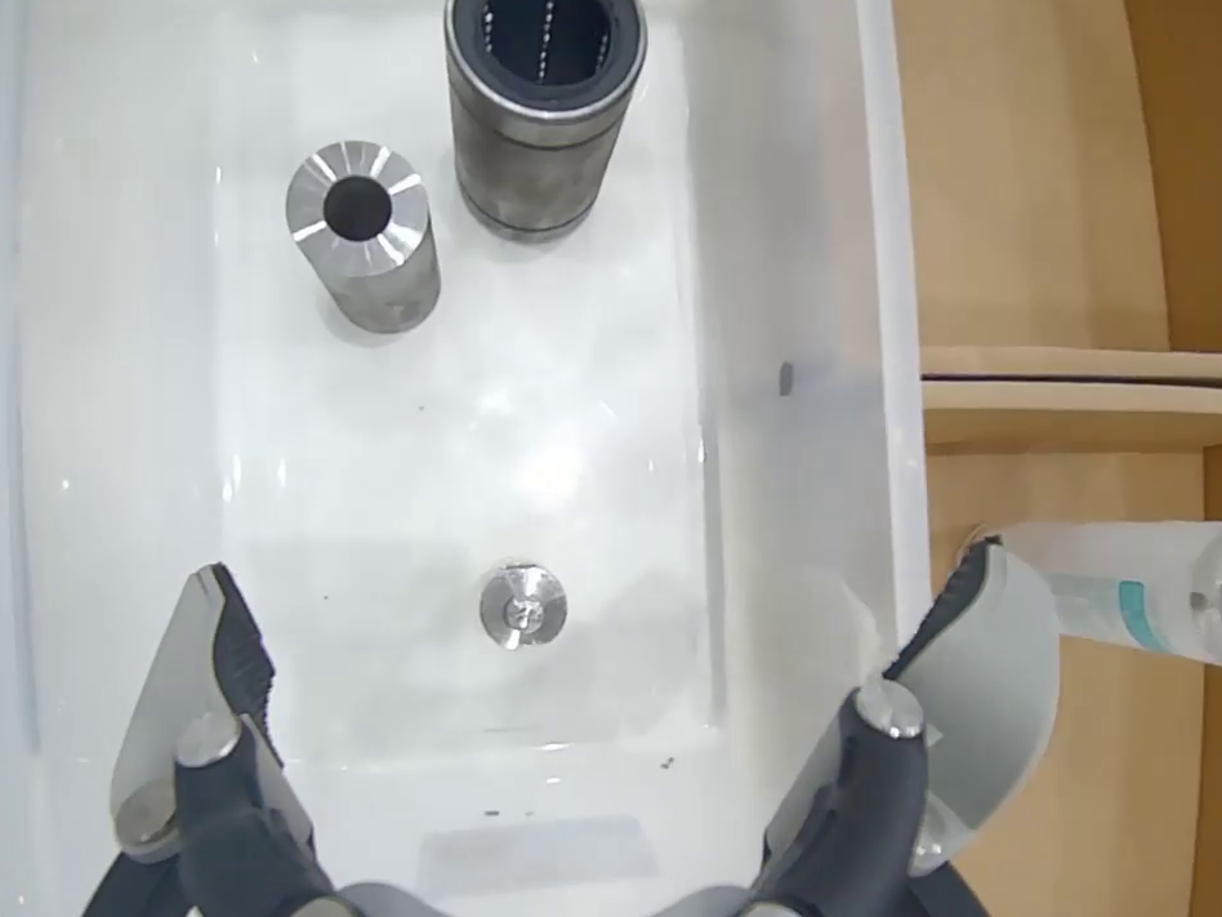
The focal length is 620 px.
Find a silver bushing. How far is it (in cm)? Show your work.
Pixel: (365, 236)
Edges: (298, 247), (432, 227)
Apparent span = √((432 - 298)² + (247 - 227)²) = 135 px
Physical span ≈ 3.6 cm
Depth = focal length × physical span / apparent span = 620 × 3.6 / 135 = 16.5 cm
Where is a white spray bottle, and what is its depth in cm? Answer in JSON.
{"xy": [1191, 605], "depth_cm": 15.2}
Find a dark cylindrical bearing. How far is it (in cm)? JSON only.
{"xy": [545, 89], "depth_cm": 15.0}
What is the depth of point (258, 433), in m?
0.205
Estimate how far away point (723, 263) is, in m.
0.217
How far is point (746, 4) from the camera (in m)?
0.183
